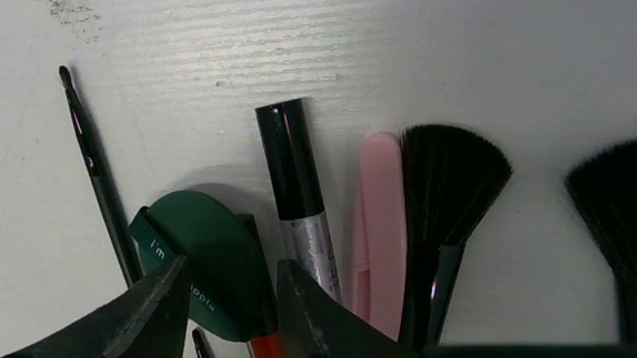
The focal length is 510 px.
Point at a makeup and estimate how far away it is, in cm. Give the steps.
Pixel: (284, 128)
Edges: (277, 209), (322, 199)
Size in the image = √((322 - 277)² + (209 - 199)²) = 46 px
Real size ≈ 1.4 cm
Distance from the camera = focal length · real size / size in the image = 510 · 1.4 / 46 = 15.5 cm
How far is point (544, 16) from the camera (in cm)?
12.6
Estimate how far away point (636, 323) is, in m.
0.14
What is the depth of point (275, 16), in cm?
14.3
